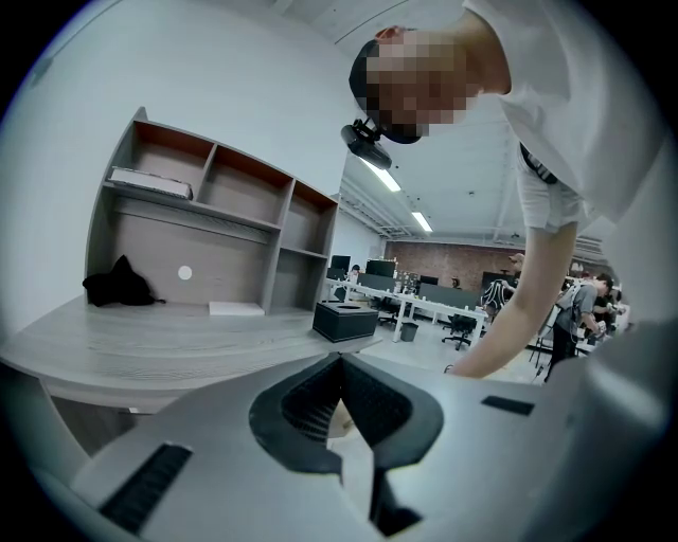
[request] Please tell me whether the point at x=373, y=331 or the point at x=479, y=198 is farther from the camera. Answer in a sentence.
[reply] The point at x=479, y=198 is further.
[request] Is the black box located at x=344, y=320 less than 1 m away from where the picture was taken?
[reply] yes
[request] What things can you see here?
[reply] Desk with shelves, black box, black cloth-like item, gripper, people, office desks, monitors, chairs, ceiling lights
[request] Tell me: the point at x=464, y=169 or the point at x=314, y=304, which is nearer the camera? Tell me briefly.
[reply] Closer: the point at x=314, y=304
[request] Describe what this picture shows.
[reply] A fisheye view over a dark gripper shows a person in a white shirt leaning in beside a wooden desk with shelves, with a busy open office behind.
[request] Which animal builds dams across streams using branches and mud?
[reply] The beaver
